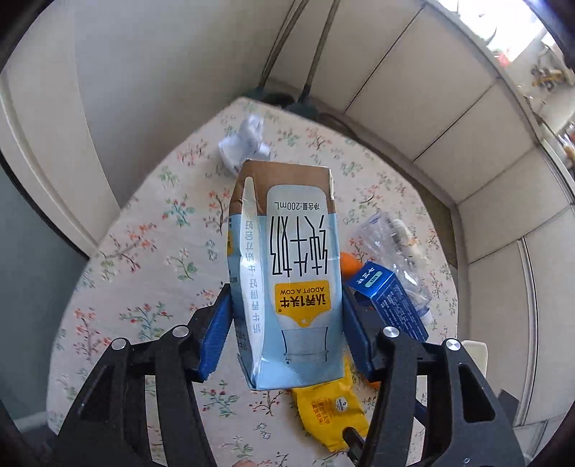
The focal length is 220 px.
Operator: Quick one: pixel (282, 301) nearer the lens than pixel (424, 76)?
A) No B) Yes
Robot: B)
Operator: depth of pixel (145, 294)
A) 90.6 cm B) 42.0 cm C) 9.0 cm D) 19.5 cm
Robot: D)
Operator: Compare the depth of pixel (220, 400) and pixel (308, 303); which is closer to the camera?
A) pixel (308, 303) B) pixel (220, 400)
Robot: A)
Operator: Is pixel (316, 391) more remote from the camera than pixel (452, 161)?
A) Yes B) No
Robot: B)
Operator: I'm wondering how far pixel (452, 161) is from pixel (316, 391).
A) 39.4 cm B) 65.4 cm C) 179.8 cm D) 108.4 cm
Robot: D)
